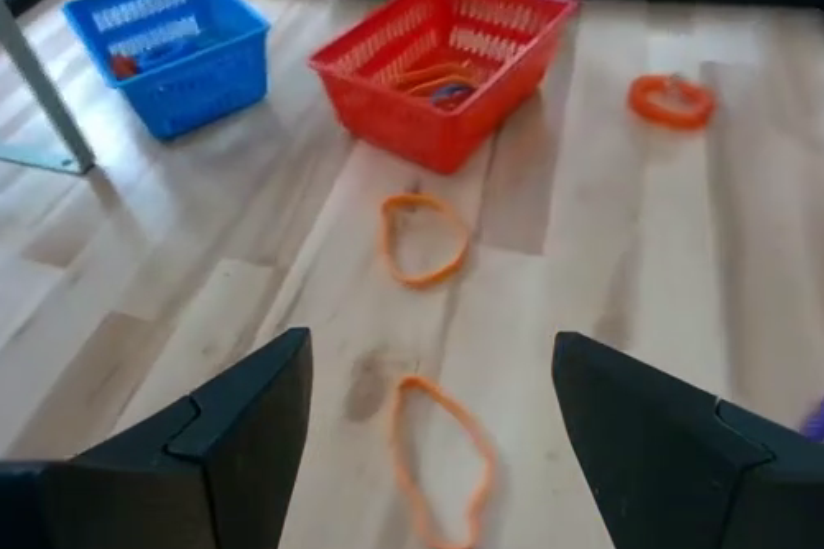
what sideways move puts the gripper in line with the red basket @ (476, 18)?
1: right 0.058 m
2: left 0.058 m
1: right 0.058 m
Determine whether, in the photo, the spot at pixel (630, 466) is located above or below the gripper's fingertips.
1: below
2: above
1: below
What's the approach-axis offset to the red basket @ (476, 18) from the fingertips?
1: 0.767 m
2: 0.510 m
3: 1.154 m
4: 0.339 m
4: 0.339 m
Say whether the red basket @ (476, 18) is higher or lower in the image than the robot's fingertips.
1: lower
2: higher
2: higher
